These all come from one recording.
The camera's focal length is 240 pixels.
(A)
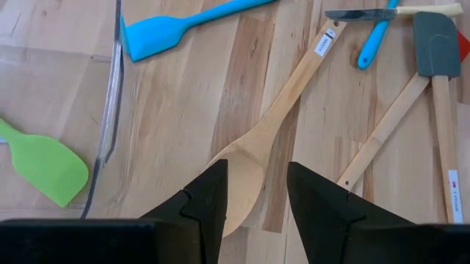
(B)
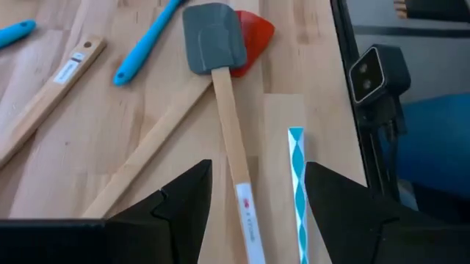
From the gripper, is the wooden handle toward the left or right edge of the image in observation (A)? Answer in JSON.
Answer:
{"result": "right"}
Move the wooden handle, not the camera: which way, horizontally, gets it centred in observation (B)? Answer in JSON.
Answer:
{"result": "right"}
